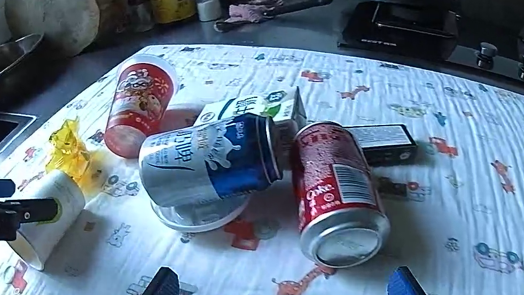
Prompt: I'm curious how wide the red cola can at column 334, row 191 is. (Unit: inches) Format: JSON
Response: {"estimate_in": 2.2}

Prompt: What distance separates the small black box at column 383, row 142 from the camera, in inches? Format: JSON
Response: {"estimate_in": 12.5}

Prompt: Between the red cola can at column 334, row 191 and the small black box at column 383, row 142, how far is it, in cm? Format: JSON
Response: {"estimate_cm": 13.1}

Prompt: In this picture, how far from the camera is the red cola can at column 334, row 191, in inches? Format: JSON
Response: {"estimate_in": 8.5}

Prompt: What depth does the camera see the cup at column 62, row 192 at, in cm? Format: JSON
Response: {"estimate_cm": 26.3}

